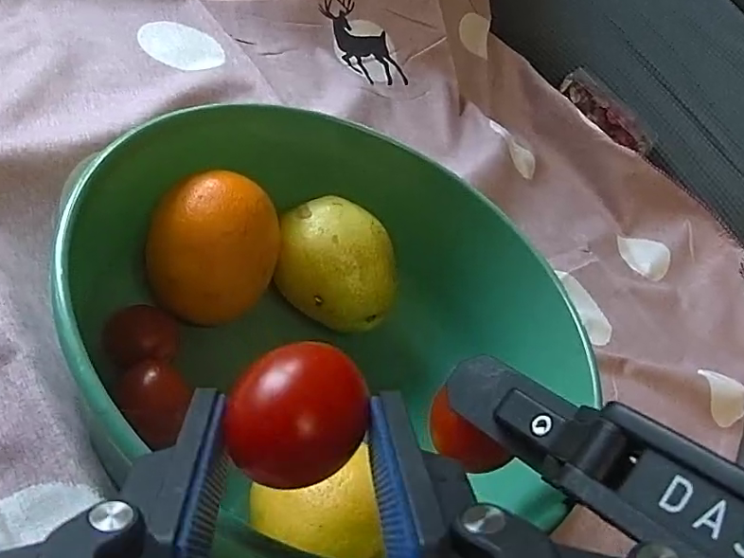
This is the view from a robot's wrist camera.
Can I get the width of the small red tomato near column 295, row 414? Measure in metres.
It measures about 0.031 metres.
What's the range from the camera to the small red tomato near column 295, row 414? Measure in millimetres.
Close to 108 millimetres.
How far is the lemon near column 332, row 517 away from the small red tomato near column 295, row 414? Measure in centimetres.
Somewhere around 6.9 centimetres.
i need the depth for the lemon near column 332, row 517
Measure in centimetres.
About 15.9 centimetres from the camera.
